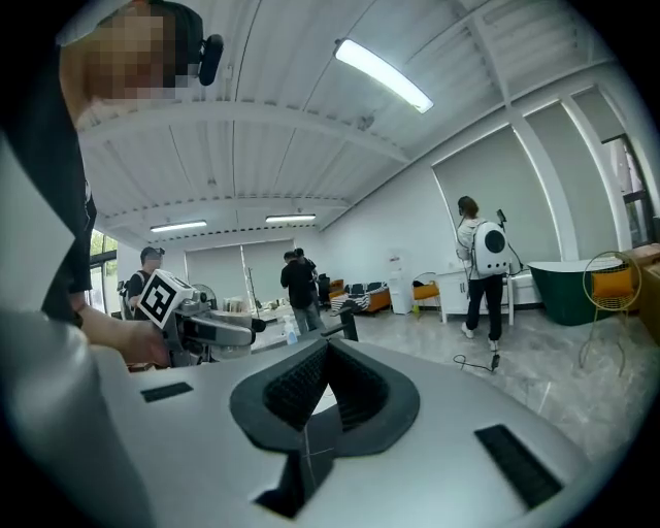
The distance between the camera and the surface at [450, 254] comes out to 7 ft.
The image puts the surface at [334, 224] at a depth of 16 ft.
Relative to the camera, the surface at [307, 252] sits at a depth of 17 ft.
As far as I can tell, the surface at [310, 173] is 9 ft from the camera.
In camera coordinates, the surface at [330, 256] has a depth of 17 ft.
